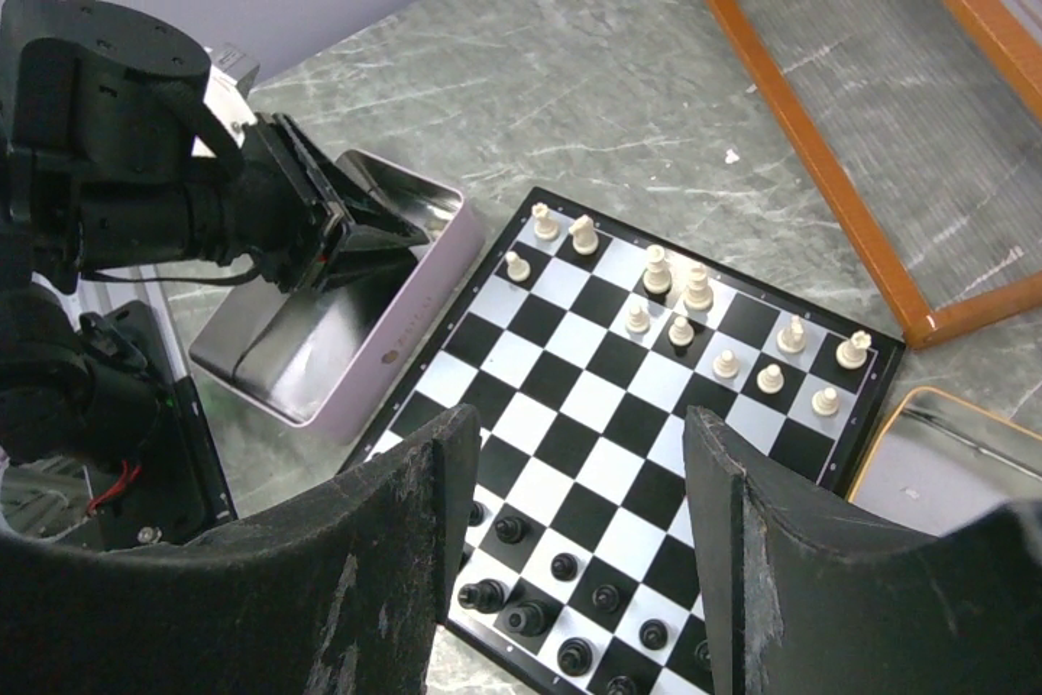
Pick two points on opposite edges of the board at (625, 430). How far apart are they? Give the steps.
Physical size ≈ 28.1 cm
Edges: (479, 649), (733, 270)
Apparent size = sqrt((733 - 479)^2 + (649 - 270)^2) = 456 px
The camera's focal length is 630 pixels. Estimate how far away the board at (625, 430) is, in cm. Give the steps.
Depth = focal length * physical size / apparent size = 630 * 28.1 / 456 = 38.8 cm
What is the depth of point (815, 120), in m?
0.482
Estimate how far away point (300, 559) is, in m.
0.063
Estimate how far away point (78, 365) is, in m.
0.350
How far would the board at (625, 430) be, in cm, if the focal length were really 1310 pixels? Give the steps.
Depth = focal length * physical size / apparent size = 1310 * 28.1 / 456 = 80.7 cm
